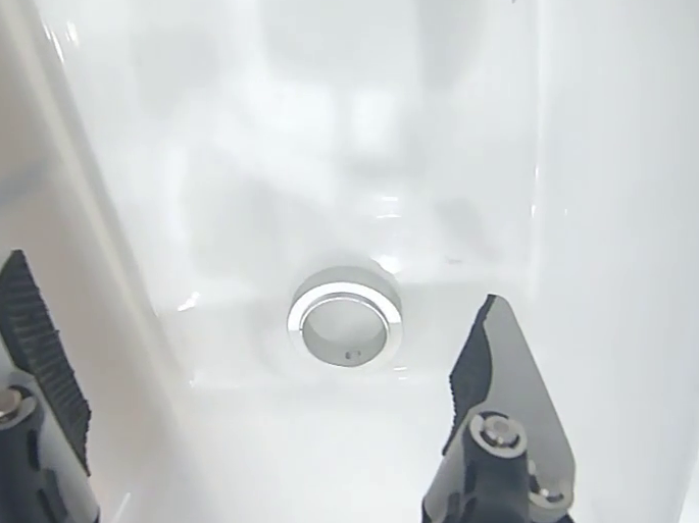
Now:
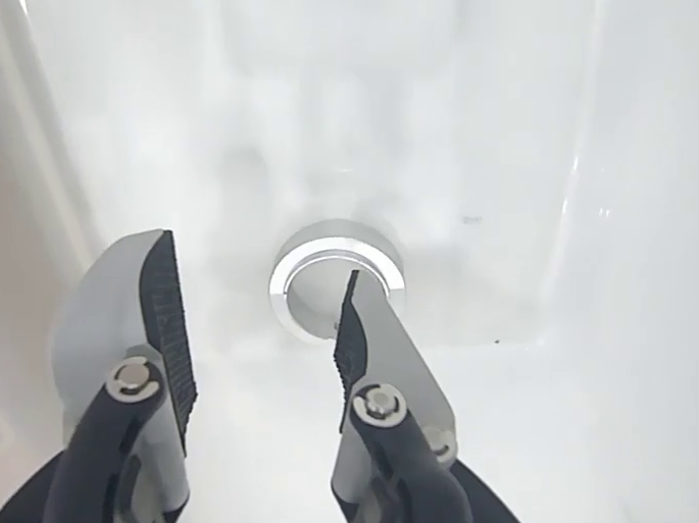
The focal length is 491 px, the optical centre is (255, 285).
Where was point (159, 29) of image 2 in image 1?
[187, 119]
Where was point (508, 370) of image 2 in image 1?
hidden
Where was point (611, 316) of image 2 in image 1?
[592, 337]
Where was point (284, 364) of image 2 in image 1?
[305, 389]
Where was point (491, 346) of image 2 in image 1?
hidden
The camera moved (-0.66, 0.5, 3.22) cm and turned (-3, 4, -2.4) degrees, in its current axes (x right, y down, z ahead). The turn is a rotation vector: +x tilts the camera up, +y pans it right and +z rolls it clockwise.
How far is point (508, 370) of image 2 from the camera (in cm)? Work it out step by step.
Same point in image 1: hidden, so can't triangulate
Depth by eye ≈ 19.1 cm
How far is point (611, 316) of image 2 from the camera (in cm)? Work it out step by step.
Same point in image 1: (592, 337)
Lens distortion: too large to triangulate
Depth by eye ≈ 17.5 cm
